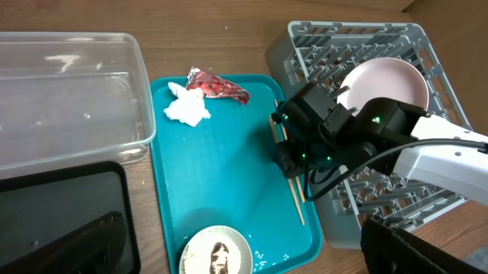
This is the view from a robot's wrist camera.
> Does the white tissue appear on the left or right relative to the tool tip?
left
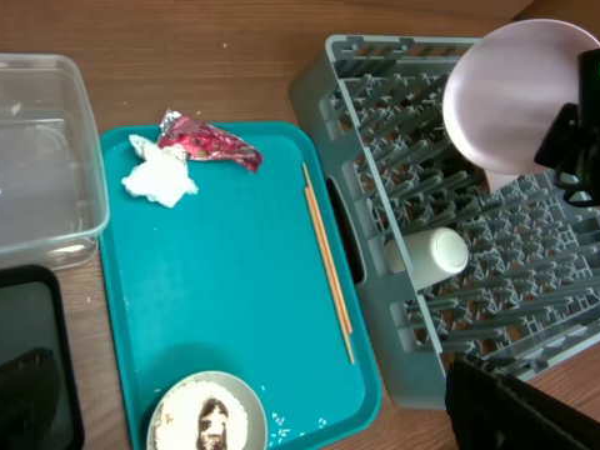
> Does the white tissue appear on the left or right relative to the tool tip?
left
